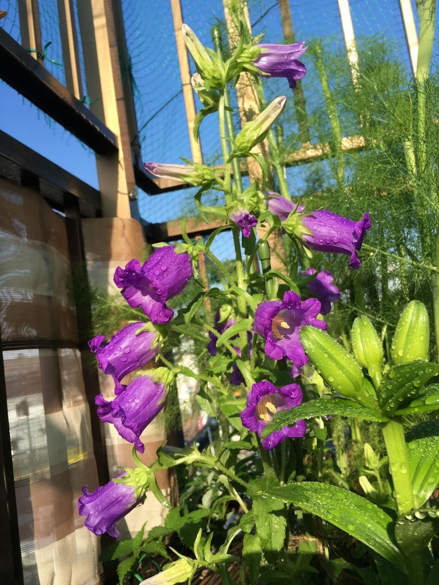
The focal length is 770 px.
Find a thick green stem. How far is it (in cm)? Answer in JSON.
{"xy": [398, 465], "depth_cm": 37.5}
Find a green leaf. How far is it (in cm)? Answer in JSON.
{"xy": [346, 514], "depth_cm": 38.4}
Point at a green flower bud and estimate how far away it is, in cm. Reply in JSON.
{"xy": [335, 365], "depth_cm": 37.3}
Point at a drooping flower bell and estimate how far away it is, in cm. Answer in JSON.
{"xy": [155, 282], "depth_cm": 54.1}
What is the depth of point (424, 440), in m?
0.410
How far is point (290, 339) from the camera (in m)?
0.578
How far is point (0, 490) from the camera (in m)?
0.697
